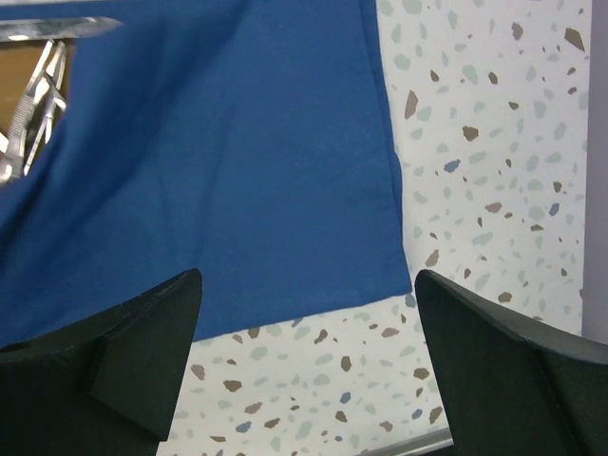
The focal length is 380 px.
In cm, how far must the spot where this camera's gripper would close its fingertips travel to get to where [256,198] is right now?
22.1

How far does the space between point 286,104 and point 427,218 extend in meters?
0.190

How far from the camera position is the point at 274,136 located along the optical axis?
34.9 centimetres

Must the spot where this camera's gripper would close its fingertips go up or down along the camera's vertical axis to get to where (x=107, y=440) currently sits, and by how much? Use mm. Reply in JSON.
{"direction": "down", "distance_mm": 28}

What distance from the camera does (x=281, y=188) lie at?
1.180 feet

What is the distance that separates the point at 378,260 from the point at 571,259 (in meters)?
0.266

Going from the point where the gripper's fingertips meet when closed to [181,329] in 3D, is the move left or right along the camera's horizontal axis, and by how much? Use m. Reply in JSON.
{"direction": "left", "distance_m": 0.043}

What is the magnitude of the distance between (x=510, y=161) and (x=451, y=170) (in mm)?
72

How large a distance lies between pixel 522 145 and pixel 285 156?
0.263 m

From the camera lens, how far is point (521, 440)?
7.7 cm

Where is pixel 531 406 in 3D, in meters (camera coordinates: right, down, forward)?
(0.043, 0.034, 0.073)

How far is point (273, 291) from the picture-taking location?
0.377 metres

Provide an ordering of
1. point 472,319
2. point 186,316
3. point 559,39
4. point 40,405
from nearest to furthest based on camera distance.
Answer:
point 40,405 < point 472,319 < point 186,316 < point 559,39

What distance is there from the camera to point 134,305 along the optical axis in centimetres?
10.5

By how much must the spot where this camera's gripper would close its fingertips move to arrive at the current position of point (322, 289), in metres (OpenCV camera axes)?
(0.012, 0.038, 0.231)

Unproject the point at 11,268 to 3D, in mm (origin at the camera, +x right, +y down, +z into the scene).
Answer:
(-249, 29, 306)

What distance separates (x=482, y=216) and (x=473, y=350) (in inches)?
14.00

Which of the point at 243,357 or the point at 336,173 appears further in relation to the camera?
the point at 243,357

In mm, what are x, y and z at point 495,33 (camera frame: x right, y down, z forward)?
(185, -201, 372)

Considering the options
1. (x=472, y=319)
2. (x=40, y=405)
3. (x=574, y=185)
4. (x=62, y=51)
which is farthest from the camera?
(x=574, y=185)

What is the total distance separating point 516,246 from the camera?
436 millimetres

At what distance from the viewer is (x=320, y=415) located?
439mm

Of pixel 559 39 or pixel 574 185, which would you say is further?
pixel 574 185

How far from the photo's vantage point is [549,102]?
400 millimetres

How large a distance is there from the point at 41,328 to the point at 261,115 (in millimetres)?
276

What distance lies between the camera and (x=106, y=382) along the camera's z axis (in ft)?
0.268

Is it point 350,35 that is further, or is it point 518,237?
point 518,237
